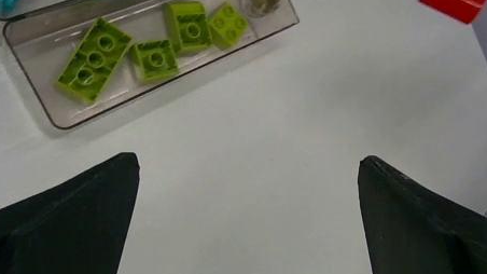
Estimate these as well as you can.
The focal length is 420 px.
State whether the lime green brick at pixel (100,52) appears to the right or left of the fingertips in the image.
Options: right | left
left
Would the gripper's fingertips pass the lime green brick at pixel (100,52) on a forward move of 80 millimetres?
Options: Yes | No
No
